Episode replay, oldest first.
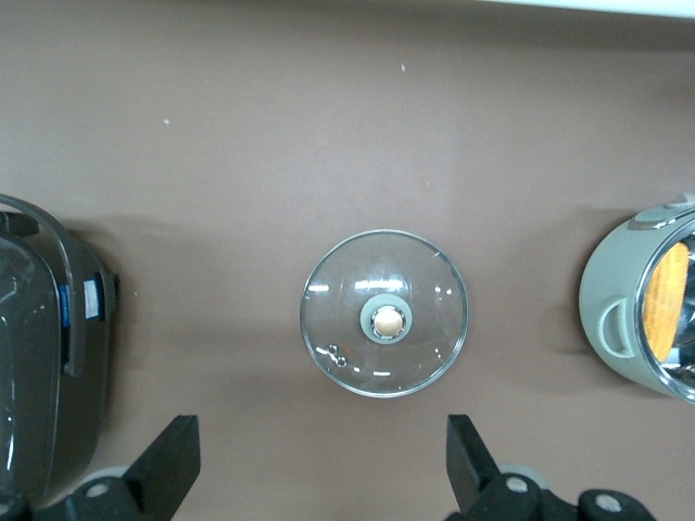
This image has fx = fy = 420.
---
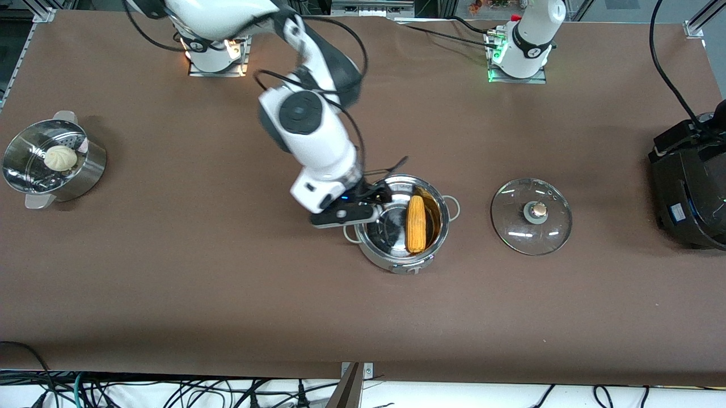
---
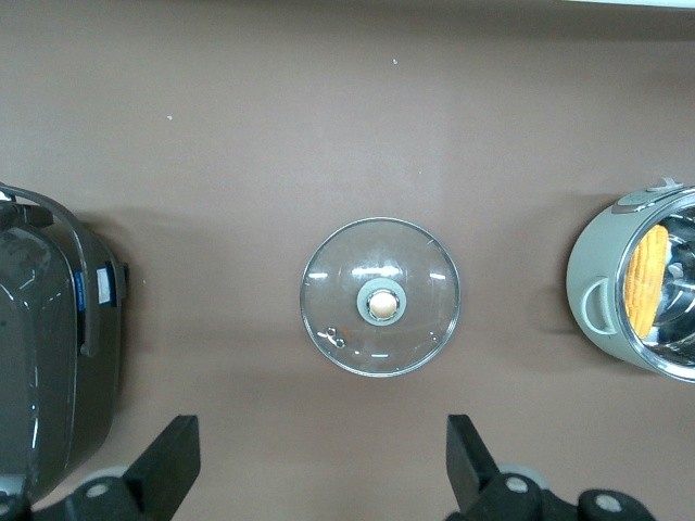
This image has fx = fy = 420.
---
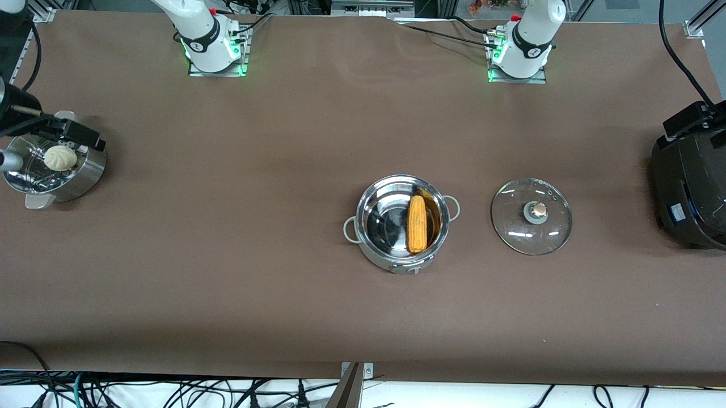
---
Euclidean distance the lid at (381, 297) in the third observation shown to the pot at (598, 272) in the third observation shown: 11.2 in
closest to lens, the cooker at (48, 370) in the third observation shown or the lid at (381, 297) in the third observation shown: the cooker
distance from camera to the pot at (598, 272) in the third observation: 21.2 in
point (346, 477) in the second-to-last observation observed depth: 25.7 in
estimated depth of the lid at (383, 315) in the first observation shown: 22.4 in
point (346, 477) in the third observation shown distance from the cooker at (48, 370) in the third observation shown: 17.2 in
